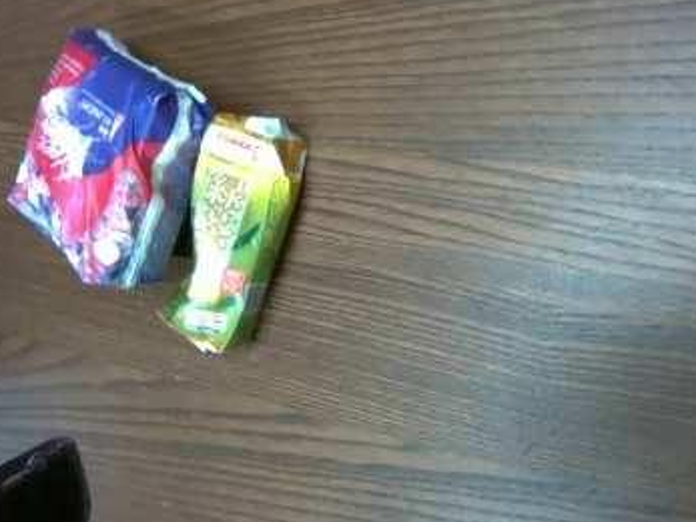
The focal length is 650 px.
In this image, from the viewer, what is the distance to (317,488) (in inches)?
15.66

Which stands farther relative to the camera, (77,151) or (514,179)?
(77,151)

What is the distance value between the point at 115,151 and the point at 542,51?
0.825 feet

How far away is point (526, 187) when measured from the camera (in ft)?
1.142

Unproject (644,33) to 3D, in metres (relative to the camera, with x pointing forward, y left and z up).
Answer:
(0.324, -0.155, 0.119)

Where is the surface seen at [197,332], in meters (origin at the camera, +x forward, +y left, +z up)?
(0.380, 0.084, -0.040)

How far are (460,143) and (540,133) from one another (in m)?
0.045

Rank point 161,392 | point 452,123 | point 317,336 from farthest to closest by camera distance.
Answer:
point 161,392, point 317,336, point 452,123

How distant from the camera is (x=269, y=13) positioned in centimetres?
42.1

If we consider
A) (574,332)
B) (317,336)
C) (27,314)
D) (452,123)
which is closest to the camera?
(574,332)

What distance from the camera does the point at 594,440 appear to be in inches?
12.99

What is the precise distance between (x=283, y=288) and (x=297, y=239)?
31 mm

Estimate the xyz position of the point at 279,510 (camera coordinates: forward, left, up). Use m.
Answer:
(0.409, 0.041, -0.153)

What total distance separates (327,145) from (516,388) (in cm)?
18.1

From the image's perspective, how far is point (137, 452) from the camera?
0.458 m

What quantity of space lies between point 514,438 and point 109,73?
318mm

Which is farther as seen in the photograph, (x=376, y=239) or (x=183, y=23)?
(x=183, y=23)

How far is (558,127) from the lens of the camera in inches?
13.44

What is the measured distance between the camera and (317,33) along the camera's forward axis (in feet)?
1.330

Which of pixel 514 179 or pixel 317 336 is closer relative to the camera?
pixel 514 179

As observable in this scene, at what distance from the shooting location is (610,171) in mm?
330

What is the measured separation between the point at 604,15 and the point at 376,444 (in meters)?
0.271

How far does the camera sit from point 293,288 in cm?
40.9
